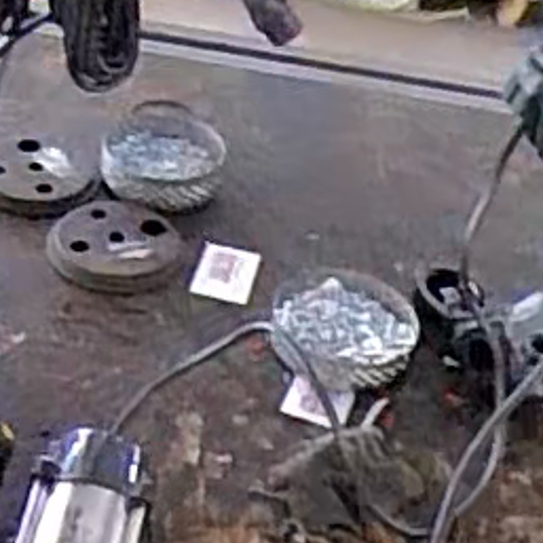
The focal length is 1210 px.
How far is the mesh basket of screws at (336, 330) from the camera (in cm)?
111.5
